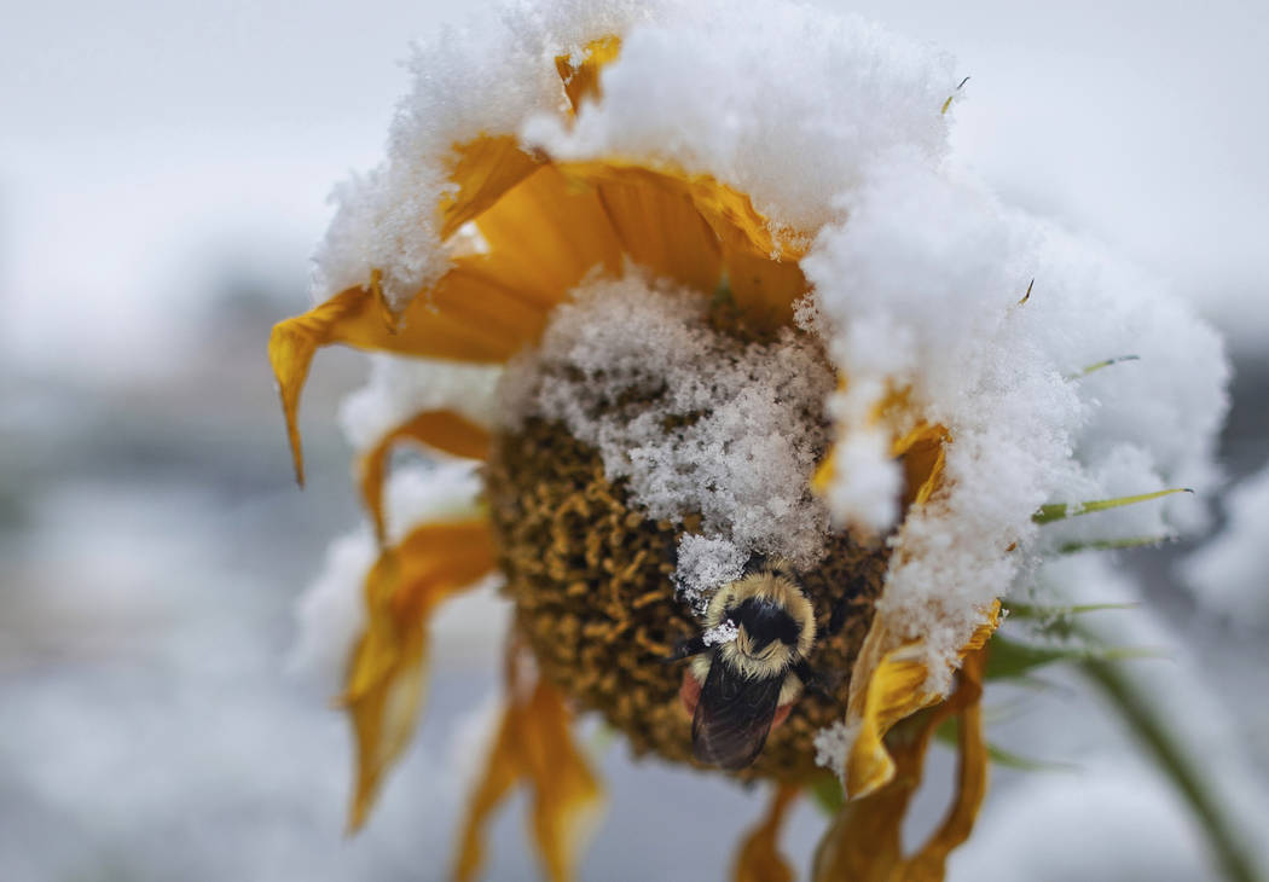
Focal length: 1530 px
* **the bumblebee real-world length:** 1.5 centimeters
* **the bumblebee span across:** 1.1 centimeters
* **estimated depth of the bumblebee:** 10.7 centimeters
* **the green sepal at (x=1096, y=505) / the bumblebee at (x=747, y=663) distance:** 2.8 centimeters
